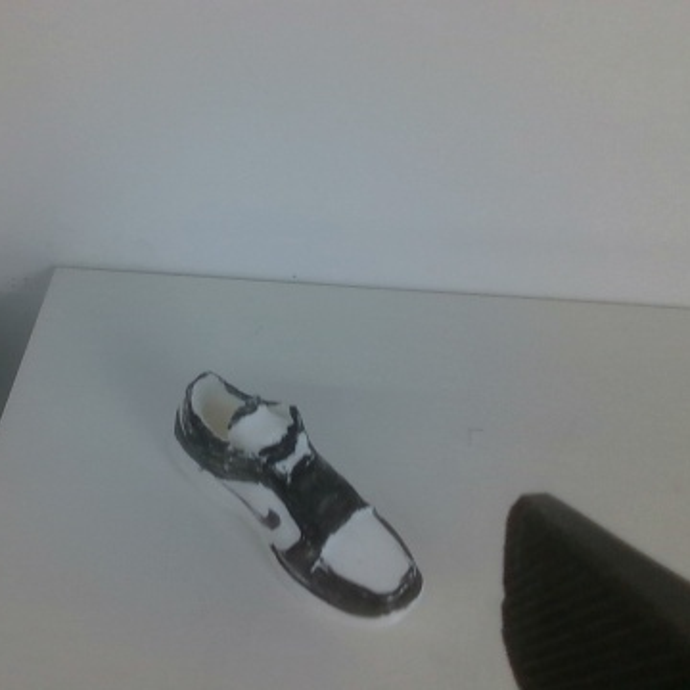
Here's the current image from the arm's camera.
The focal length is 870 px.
<question>0.96 inches of clearance, enough for the shoe at (340,549)?</question>
<answer>No.</answer>
<question>Longest visible extent of the shoe at (340,549)? Spell it out.</question>
<answer>Six inches.</answer>
<question>Distance of the shoe at (340,549) from the lens? Spell it out.</question>
<answer>Seventeen inches.</answer>
